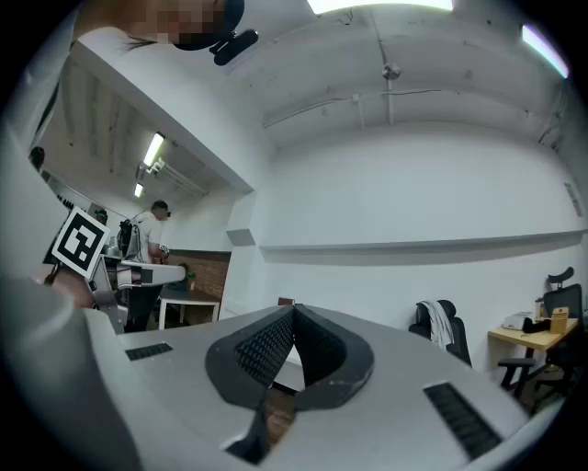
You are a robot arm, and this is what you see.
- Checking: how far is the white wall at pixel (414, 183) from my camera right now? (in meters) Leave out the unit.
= 0.94
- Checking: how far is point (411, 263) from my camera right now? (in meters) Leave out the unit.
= 0.90
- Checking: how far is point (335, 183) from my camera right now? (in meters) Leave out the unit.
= 1.30
